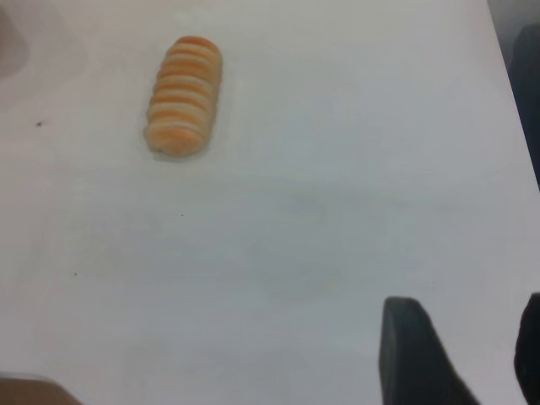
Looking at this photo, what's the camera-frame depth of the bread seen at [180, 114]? From the lens, the bread seen at [180, 114] is about 49.3 centimetres away.
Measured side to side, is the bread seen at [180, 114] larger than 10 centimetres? No
